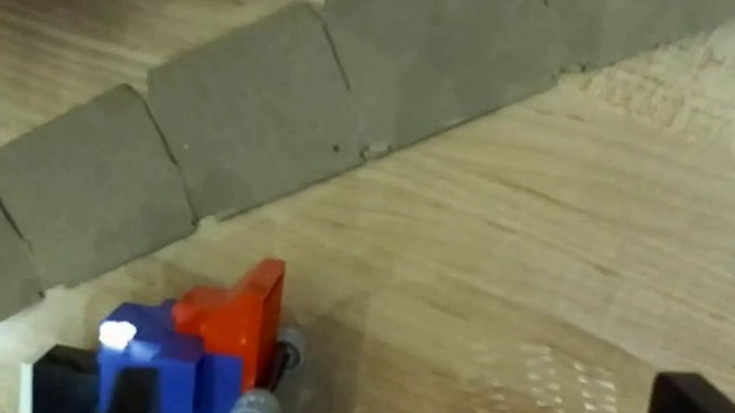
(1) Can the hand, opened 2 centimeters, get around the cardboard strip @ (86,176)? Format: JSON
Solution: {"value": false}
